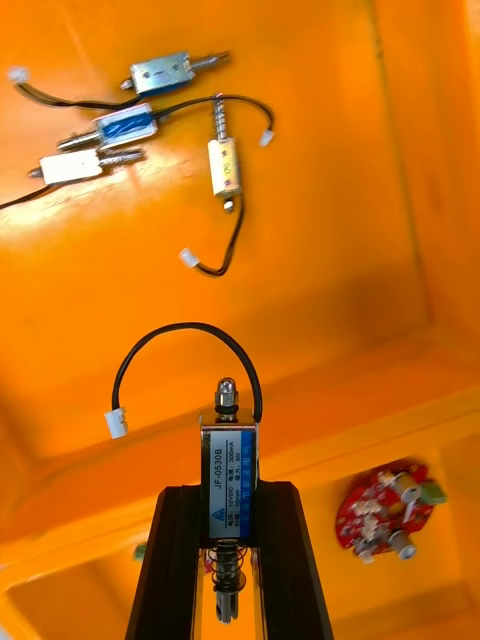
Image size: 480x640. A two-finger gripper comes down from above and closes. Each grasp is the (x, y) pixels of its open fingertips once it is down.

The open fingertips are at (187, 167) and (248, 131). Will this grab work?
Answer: Yes

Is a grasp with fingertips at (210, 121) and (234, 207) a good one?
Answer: No

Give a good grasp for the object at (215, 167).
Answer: [[189, 155], [256, 155]]

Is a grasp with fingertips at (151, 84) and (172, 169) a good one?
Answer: No

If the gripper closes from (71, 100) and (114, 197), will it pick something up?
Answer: Yes

